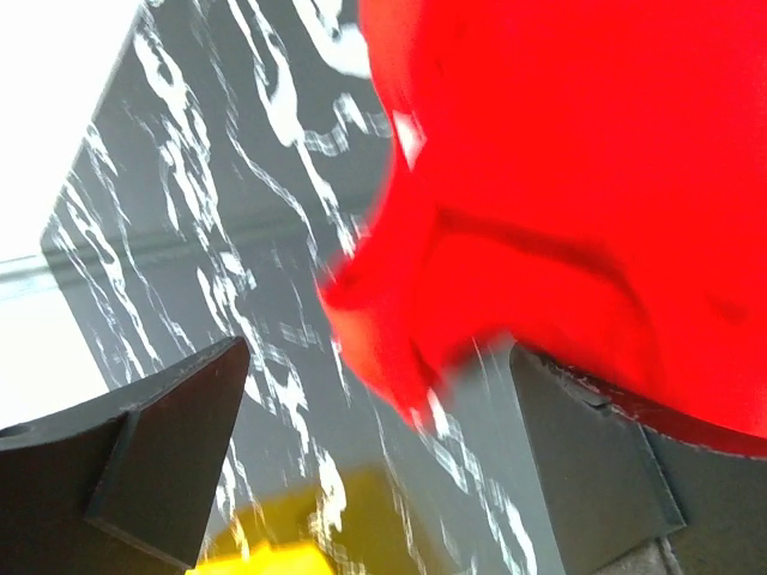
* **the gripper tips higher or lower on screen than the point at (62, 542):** higher
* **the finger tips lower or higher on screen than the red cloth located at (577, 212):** lower
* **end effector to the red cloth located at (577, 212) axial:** 2.0 centimetres
